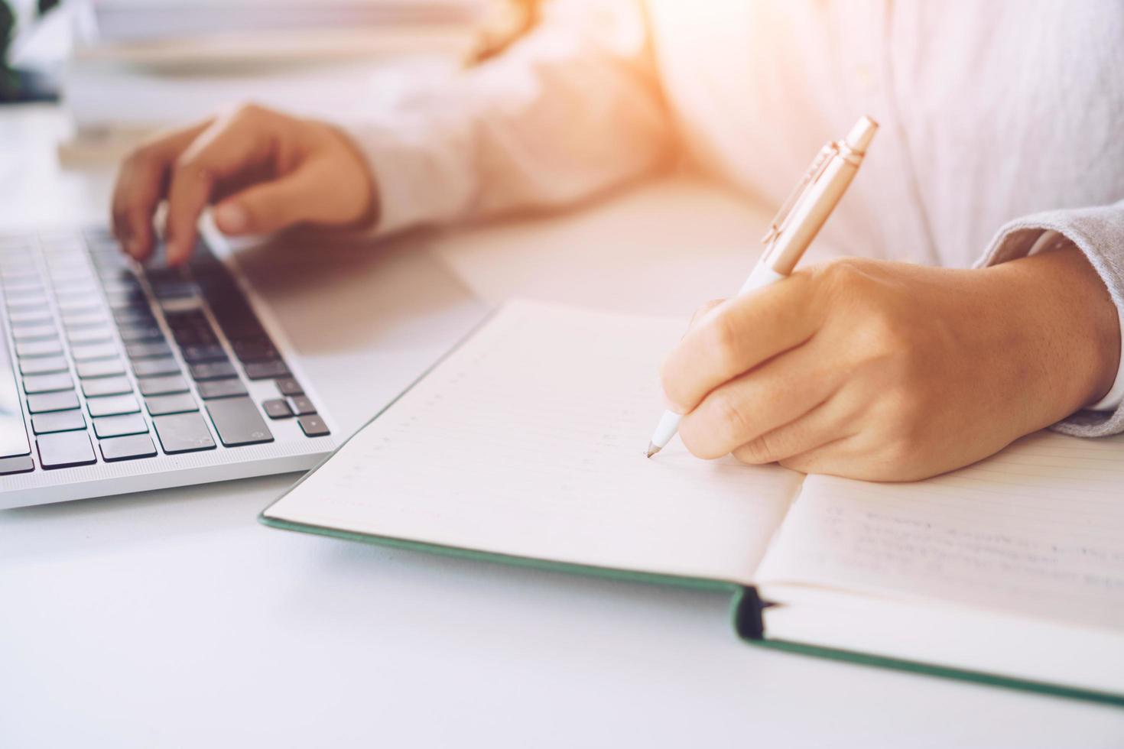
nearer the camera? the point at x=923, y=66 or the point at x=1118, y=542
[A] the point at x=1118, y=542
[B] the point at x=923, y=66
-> A
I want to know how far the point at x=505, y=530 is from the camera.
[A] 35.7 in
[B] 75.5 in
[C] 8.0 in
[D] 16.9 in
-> D
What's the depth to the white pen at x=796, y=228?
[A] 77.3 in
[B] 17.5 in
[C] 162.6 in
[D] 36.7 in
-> B
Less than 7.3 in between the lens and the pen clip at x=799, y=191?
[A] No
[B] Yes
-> A
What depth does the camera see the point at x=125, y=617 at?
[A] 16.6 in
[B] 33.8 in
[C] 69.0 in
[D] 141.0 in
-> A
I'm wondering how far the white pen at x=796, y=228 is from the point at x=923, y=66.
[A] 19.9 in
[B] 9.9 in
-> B
